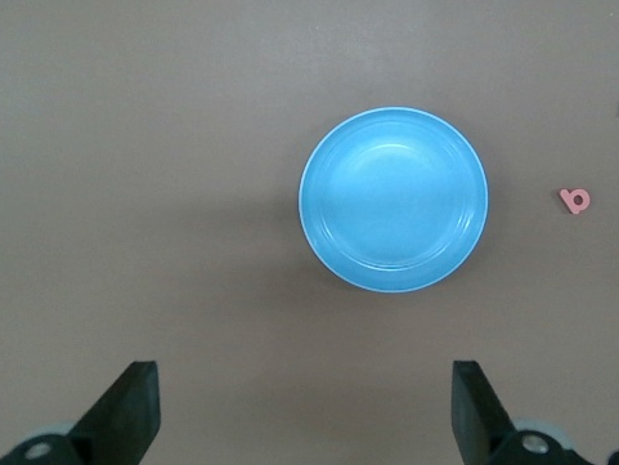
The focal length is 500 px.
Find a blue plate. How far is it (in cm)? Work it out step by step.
Location: (393, 200)
Opposite edges: (299, 199), (487, 199)
Span in the image = 487 - 299 = 188 px
True span ≈ 19.7 cm
Distance = focal length × true span / span in the image = 500 × 19.7 / 188 = 52.4 cm
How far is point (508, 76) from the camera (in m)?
0.529
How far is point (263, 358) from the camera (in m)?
0.576
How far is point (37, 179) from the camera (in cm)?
54.8
